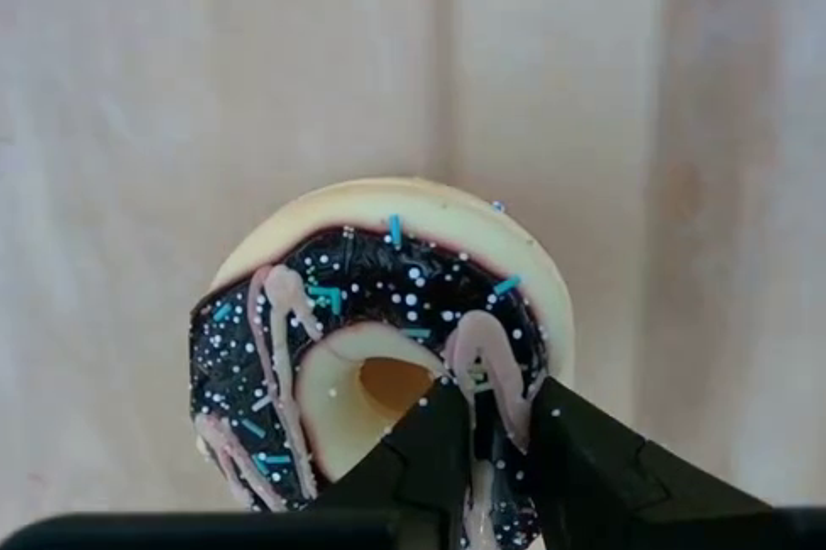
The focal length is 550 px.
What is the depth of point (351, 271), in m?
0.09
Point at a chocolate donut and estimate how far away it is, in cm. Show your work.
Pixel: (390, 293)
Edges: (191, 323), (532, 395)
Apparent span = √((532 - 191)² + (395 - 323)²) = 349 px
Real span ≈ 6.4 cm
Depth = focal length × real span / apparent span = 550 × 6.4 / 349 = 10.1 cm
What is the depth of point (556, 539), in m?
0.08
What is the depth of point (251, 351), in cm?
9.9
